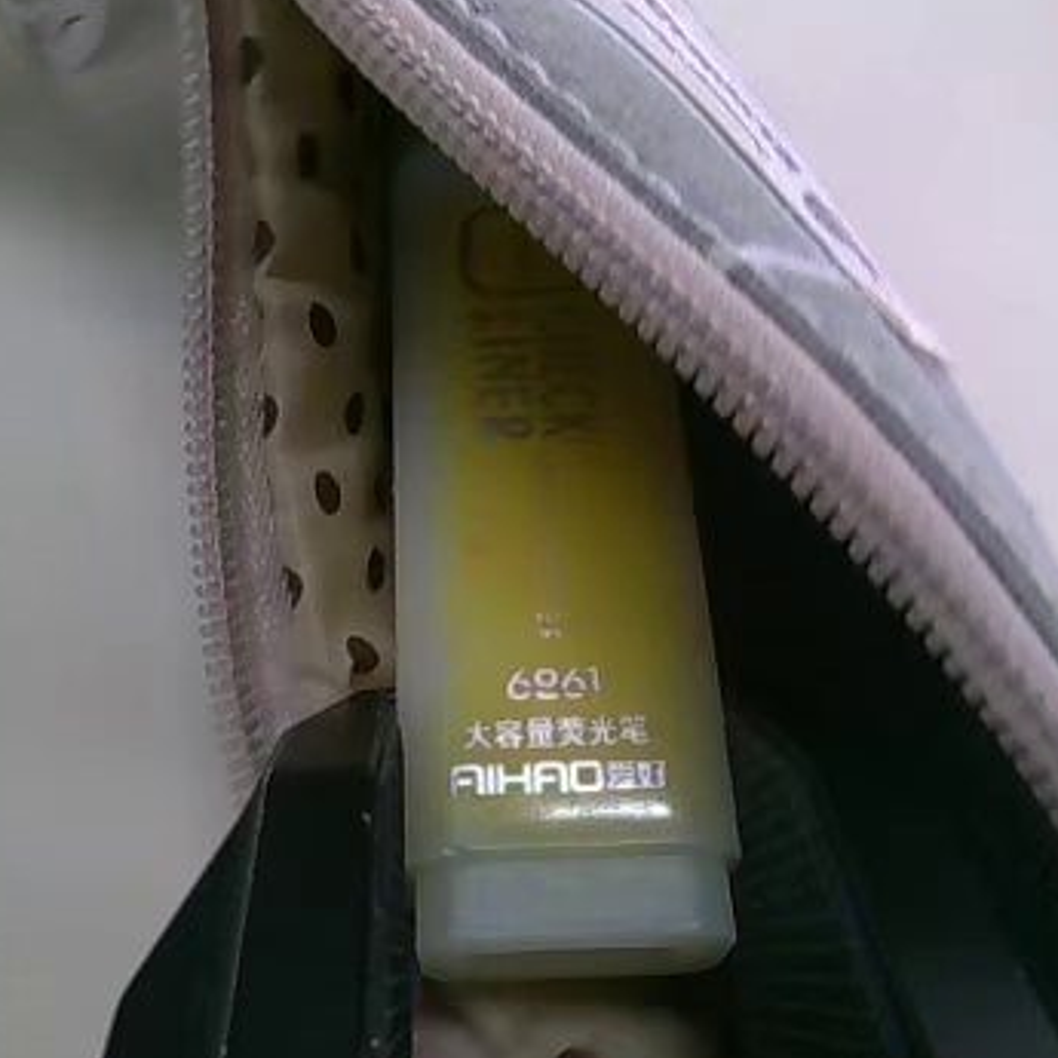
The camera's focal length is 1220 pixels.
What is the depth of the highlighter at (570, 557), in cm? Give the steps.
Actual size ≈ 2.2 cm
Opposite edges: (396, 568), (696, 550)
Size in pixels = √((696 - 396)² + (568 - 550)²) = 301 px
Depth = focal length × actual size / size in pixels = 1220 × 2.2 / 301 = 8.9 cm
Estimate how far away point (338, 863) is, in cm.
7.1
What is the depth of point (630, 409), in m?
0.094
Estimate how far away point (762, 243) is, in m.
0.073
